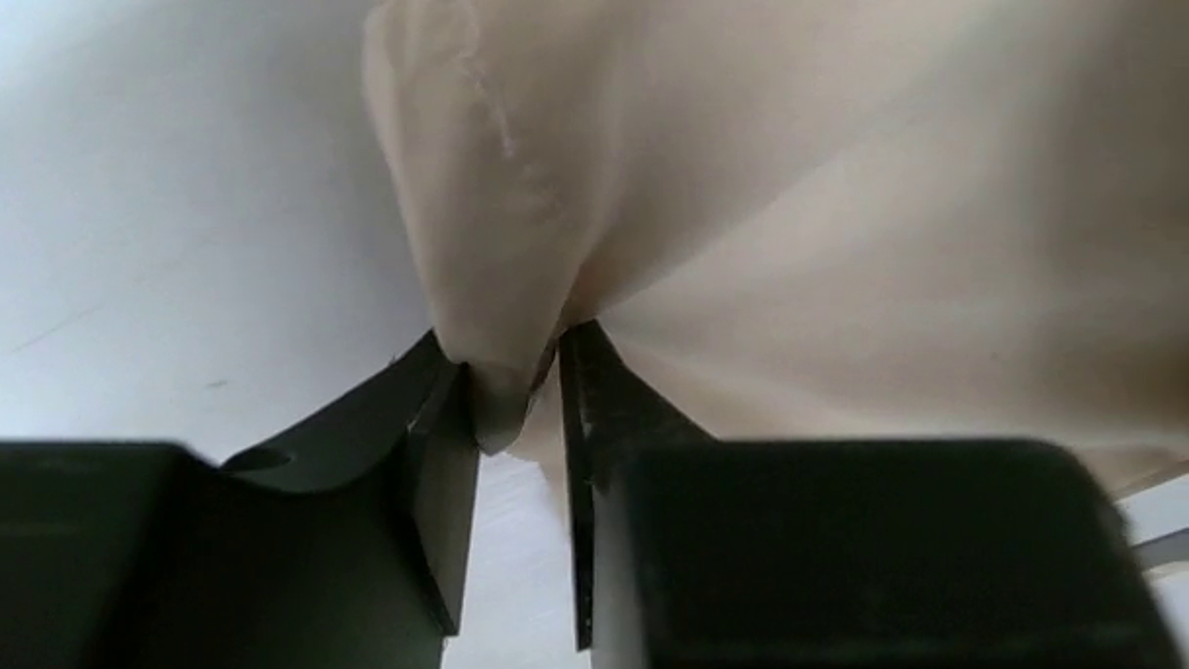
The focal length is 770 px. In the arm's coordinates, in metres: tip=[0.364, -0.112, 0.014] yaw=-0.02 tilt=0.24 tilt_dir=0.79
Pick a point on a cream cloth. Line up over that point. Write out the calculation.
Cream cloth: at (791, 81)
Spot straight below the gripper: (520, 320)
Error right in the image ≈ 0.044 m
Error up in the image ≈ 0.050 m
Image right, in the arm's axes = (cos(yaw), sin(yaw)) = (cos(-0.02), sin(-0.02)) = (1.000, -0.020)
Image up, in the arm's axes = (-sin(yaw), cos(yaw)) = (0.020, 1.000)
Move = error right * image right + error up * image up = 0.044 * (1.000, -0.020) + 0.050 * (0.020, 1.000) = (0.045, 0.049) m
Goal = tip + move = (0.364, -0.112) + (0.045, 0.049) = (0.409, -0.063) m
Distance to move = sqrt(0.045^2 + 0.049^2) = 0.067 m
Lined up to begin with (within 0.02 m)? 0.067 >= 0.02, so no
